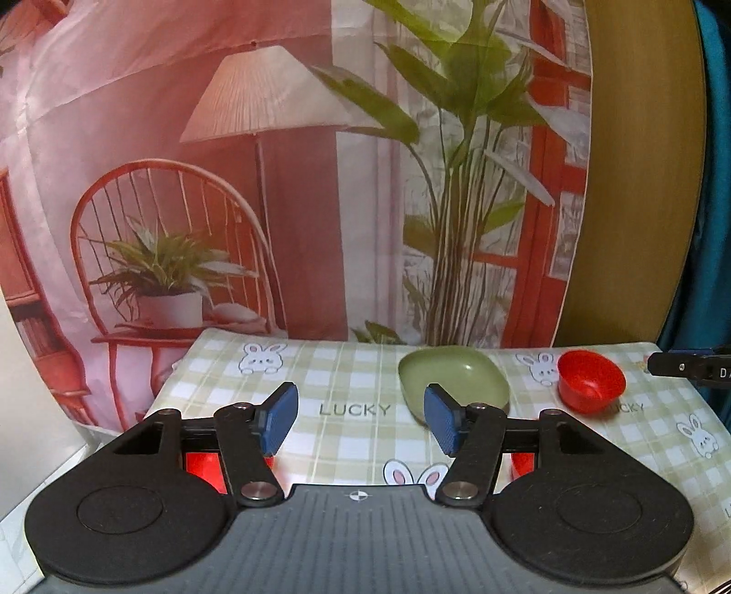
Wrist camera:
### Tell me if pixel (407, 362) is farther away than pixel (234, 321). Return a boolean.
false

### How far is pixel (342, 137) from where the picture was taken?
40.4 centimetres

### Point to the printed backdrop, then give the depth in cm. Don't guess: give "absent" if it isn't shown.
(274, 183), 43.8 centimetres

